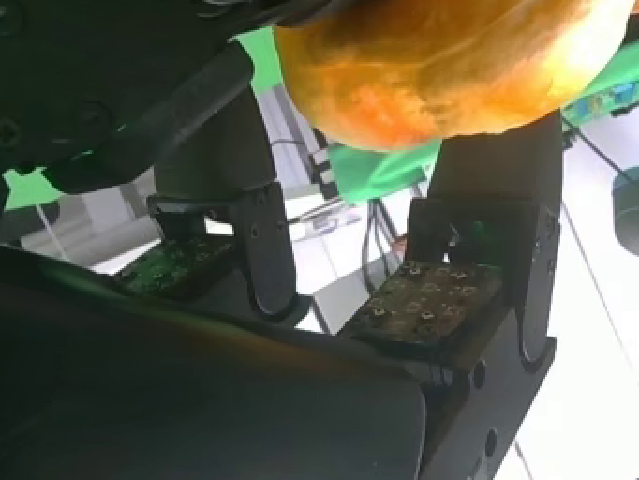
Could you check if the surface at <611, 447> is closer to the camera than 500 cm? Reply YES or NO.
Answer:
YES
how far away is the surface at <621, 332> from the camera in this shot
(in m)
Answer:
about 1.900 m
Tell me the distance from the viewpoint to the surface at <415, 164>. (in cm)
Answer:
about 89.3 cm
